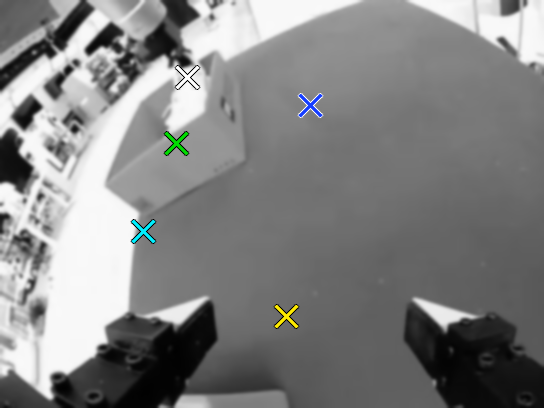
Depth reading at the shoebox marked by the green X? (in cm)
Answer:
47.2
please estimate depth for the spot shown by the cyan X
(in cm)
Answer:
59.1
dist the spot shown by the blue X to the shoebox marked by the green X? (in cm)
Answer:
28.1
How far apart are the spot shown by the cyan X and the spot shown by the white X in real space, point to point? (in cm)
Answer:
36.3
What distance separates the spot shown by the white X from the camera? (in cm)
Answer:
54.9
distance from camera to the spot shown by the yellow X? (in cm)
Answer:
33.0
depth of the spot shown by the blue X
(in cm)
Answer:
53.8
